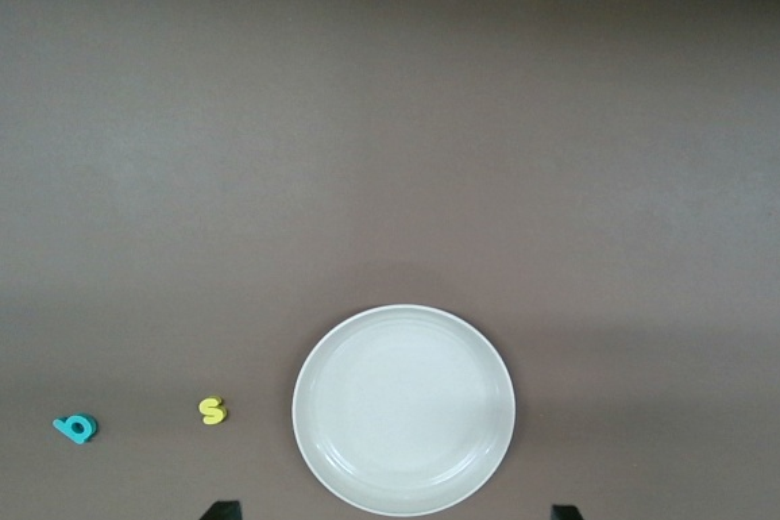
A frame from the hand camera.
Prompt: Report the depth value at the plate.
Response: Approx. 485 mm

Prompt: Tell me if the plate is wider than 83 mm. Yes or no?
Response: Yes

